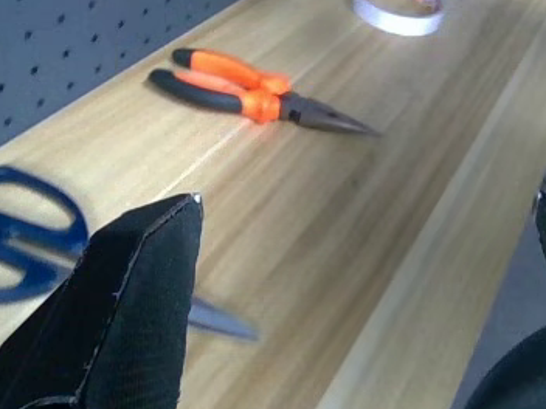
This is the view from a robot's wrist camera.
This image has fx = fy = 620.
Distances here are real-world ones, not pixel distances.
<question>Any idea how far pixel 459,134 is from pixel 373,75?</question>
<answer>Around 8.3 cm</answer>
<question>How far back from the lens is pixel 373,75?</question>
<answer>Around 45.6 cm</answer>
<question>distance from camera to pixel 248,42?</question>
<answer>Around 46.6 cm</answer>
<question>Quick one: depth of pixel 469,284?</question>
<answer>Around 32.7 cm</answer>
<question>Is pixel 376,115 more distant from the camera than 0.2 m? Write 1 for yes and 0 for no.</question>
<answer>1</answer>
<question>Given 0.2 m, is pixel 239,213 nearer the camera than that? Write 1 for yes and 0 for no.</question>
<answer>0</answer>
